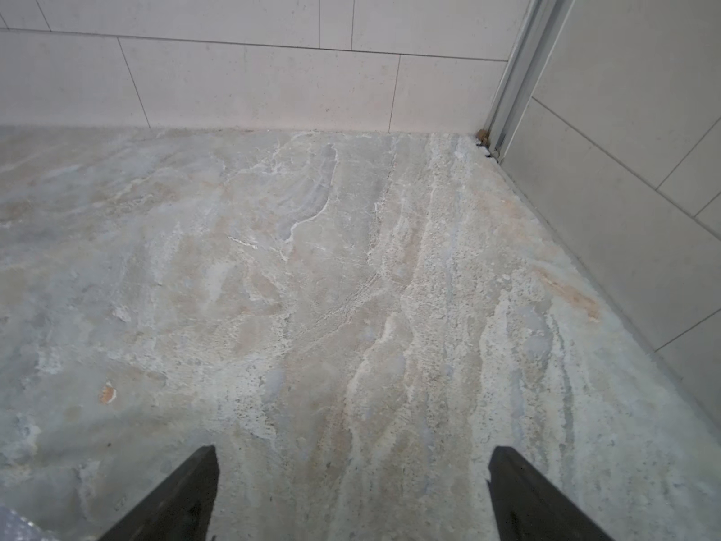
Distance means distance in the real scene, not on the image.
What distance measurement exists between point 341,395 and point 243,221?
169 mm

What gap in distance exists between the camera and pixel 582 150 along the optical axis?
34.6 cm

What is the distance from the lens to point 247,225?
0.262 metres

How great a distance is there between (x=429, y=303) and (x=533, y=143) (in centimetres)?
31.3

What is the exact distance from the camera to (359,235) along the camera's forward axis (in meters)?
0.268

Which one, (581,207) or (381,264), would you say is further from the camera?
(581,207)

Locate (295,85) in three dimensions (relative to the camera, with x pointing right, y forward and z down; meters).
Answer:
(-0.083, 0.392, -0.214)

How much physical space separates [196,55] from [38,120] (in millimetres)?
200

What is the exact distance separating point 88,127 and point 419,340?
0.433 metres

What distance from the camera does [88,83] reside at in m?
0.350

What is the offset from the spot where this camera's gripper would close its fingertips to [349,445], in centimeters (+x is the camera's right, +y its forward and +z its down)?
(-0.2, 6.3, 2.9)

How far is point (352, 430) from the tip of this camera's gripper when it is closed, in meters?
0.073

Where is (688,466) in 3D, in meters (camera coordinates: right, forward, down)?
(0.182, 0.167, 0.101)

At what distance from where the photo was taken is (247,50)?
36.0cm

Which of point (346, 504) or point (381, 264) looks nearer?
point (346, 504)

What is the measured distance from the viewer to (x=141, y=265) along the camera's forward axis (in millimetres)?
220

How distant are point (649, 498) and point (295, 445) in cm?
18.5

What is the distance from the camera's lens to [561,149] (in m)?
0.373

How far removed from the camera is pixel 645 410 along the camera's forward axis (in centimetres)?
18.8

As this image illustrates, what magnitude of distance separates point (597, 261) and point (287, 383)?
33.7cm

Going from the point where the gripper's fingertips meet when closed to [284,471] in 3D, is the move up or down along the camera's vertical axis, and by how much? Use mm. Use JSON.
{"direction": "down", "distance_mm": 35}

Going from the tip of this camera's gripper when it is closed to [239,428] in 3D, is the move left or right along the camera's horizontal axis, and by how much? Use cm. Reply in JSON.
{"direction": "left", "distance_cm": 6.0}

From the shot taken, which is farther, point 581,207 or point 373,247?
point 581,207

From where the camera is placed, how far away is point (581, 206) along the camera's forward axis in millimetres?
346

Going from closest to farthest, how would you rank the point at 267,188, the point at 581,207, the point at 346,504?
the point at 346,504
the point at 267,188
the point at 581,207

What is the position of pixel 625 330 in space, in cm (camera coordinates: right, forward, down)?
(19.6, 22.8, 4.2)

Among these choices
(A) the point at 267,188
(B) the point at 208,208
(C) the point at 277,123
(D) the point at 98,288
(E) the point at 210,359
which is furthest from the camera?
(C) the point at 277,123
